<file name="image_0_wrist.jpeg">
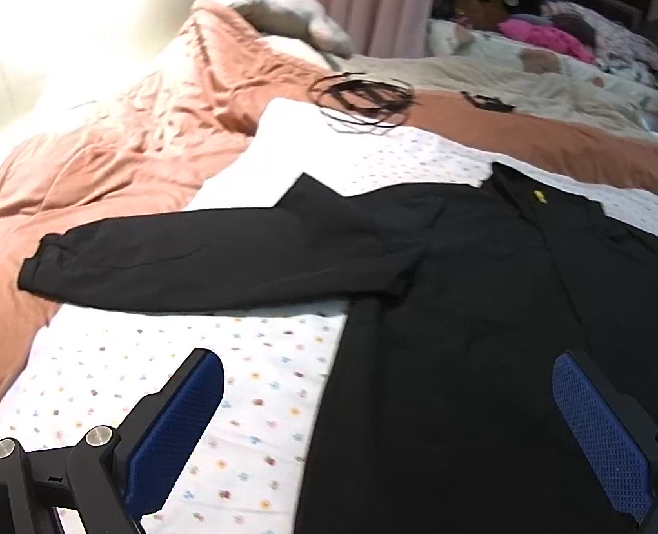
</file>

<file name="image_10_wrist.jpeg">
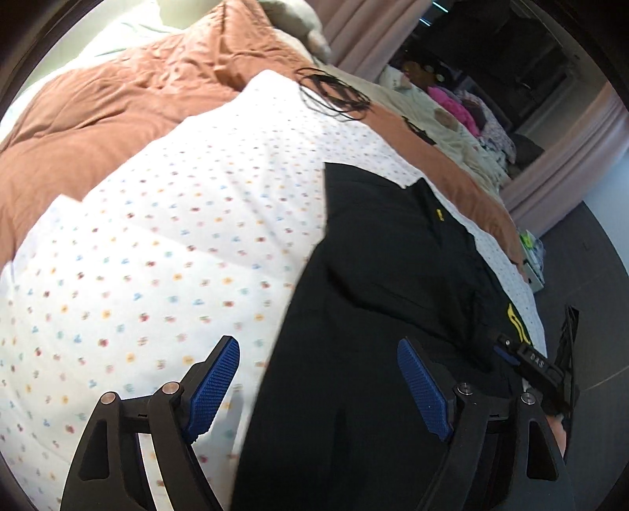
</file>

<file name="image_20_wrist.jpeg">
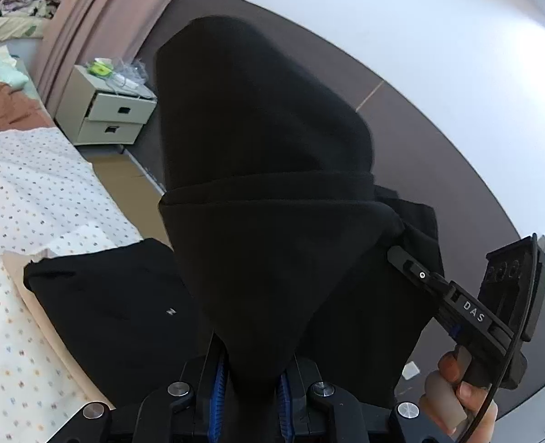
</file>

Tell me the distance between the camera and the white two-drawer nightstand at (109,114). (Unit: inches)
49.1 inches.
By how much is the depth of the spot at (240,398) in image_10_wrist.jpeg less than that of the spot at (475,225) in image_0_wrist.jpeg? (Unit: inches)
14.2 inches.
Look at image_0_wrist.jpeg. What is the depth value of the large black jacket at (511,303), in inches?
16.0 inches.
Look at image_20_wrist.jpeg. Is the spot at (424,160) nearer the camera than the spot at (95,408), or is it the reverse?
The spot at (95,408).
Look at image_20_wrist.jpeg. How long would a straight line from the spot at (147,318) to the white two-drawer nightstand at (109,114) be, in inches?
52.6 inches.
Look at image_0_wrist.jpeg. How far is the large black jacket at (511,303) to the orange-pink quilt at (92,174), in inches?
25.3 inches.
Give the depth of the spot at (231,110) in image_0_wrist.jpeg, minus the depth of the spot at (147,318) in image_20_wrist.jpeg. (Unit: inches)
15.6 inches.
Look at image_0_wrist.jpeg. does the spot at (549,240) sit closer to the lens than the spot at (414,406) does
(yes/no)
No.
